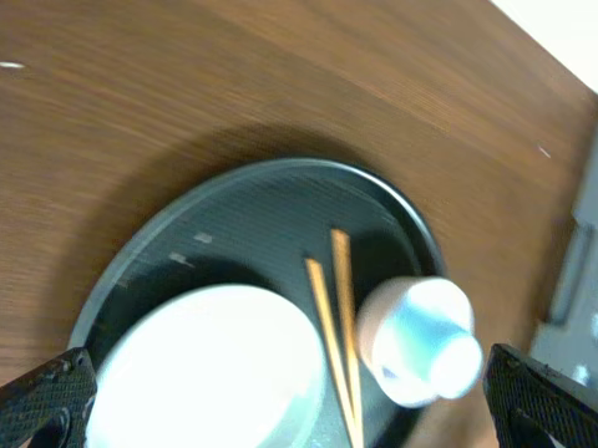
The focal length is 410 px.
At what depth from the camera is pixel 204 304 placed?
30.4 cm

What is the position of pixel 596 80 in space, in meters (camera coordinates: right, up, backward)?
(0.375, 0.182, -0.511)

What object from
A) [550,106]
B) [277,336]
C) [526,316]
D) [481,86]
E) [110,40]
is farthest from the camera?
[526,316]

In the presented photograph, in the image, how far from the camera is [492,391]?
93 millimetres

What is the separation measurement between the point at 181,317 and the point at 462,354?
0.231m

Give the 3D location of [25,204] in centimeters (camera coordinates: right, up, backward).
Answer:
(-16.8, 1.2, -24.4)

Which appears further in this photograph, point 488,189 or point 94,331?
point 488,189

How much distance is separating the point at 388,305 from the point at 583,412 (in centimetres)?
30.5

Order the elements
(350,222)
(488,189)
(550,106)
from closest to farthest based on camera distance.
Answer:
(350,222), (488,189), (550,106)

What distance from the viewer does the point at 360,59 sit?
1.145 feet

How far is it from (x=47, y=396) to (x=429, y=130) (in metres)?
0.393

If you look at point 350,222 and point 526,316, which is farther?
point 526,316

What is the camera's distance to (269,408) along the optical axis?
354 millimetres

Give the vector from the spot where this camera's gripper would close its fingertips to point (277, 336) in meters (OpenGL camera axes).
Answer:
(-0.016, -0.062, -0.249)

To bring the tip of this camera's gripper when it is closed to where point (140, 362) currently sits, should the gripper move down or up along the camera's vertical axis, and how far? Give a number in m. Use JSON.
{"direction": "down", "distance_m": 0.066}

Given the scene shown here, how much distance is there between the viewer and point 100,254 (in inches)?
10.61

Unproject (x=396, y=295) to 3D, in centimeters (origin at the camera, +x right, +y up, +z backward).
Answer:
(8.9, -6.5, -36.9)

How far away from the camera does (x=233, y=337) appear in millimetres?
325

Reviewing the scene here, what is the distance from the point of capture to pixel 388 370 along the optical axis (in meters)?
0.365

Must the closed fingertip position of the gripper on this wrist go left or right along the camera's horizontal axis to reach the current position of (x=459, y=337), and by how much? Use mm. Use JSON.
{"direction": "right", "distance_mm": 136}

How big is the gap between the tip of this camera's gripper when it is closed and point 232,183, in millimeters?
214

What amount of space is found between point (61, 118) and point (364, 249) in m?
0.263

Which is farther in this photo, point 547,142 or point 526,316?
point 526,316

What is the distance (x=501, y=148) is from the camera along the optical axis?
46.5 centimetres

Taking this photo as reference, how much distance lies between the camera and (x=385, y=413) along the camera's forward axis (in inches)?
17.15

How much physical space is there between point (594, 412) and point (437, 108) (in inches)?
15.03

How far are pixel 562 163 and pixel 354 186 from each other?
0.354 m
